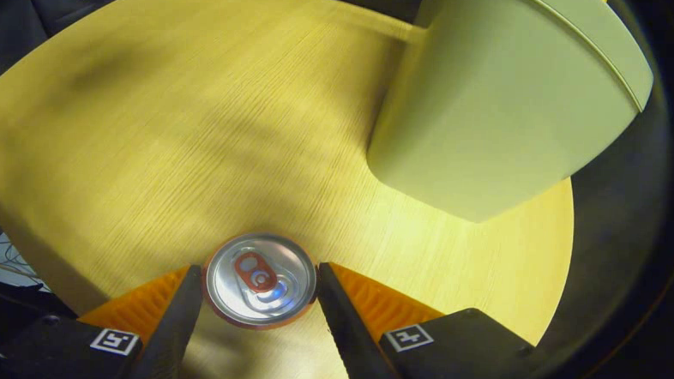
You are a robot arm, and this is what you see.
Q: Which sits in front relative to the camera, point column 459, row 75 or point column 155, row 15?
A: point column 459, row 75
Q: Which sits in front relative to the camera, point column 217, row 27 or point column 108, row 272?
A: point column 108, row 272
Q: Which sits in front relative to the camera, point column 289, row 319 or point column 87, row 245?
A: point column 289, row 319
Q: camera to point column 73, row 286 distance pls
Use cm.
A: 15.4
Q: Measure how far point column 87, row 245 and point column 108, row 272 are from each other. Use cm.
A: 4.0
